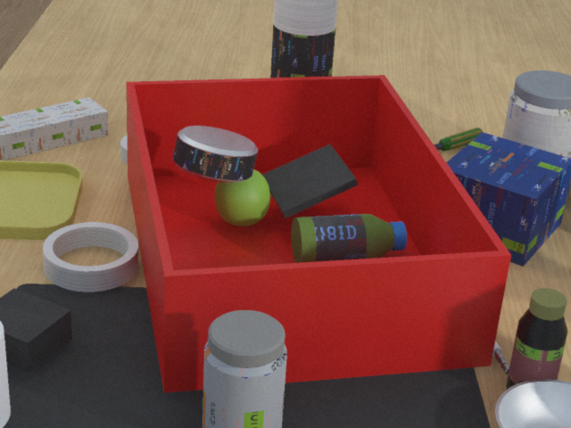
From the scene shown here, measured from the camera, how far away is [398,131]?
123.7 cm

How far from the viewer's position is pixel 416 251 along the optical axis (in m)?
1.188

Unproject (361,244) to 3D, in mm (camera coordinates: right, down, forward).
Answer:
(77, 31, 1132)

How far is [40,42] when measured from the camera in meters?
1.656

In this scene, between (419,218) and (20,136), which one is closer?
(419,218)

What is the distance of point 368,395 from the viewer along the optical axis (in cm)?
97.8

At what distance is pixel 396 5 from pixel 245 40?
0.321m

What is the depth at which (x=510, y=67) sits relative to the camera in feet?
5.503

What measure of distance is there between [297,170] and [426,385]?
12.70 inches

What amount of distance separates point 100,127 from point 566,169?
0.565 metres

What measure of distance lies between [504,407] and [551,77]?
1.595ft

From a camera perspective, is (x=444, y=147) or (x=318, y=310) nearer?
(x=318, y=310)

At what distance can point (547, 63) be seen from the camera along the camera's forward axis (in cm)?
169.9

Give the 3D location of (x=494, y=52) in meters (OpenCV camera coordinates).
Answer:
(0.324, -0.251, 1.729)

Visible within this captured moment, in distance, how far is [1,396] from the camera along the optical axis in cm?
90.1

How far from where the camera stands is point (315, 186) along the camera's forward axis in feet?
3.889

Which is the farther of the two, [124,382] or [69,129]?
[69,129]
